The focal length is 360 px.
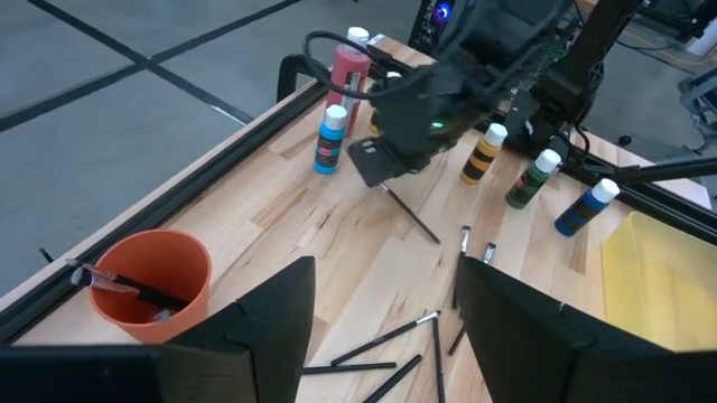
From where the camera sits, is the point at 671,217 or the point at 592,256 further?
the point at 671,217

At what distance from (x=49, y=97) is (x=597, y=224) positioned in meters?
2.15

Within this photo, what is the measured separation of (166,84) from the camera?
1862 millimetres

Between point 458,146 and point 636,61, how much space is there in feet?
12.55

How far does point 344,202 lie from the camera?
49.9cm

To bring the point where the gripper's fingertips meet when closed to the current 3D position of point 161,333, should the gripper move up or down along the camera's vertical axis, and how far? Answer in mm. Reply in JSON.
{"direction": "down", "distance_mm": 75}

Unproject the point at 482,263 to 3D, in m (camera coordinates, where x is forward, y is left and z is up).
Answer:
(0.100, -0.034, -0.016)

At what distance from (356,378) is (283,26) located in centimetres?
263.7

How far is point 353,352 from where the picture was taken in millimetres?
367

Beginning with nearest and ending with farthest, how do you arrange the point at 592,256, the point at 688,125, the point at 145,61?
the point at 592,256, the point at 145,61, the point at 688,125

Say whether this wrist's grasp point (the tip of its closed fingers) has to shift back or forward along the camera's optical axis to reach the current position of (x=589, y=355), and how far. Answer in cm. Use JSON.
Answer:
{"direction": "back", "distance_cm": 5.3}

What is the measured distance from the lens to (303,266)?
9.5 centimetres

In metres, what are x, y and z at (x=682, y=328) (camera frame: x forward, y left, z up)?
(0.483, -0.433, -0.166)

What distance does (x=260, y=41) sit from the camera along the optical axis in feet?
7.59

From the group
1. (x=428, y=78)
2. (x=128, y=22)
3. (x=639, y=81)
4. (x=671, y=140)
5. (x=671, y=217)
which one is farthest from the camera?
(x=639, y=81)

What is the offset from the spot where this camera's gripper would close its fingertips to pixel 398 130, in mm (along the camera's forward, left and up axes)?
(244, -26, 92)

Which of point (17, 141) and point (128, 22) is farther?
point (128, 22)

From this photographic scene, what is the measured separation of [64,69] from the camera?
1.76 metres

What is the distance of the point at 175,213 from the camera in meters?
0.42

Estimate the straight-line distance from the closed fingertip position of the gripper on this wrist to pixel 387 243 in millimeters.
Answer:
362

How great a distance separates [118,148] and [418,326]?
162.1 cm

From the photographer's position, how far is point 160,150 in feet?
5.18

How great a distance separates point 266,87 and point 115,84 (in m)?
0.73

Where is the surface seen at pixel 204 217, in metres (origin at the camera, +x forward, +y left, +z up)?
(0.434, 0.187, -0.015)

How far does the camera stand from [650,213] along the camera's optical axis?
0.62 m

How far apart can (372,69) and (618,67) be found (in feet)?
11.24

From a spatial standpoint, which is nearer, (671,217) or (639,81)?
(671,217)
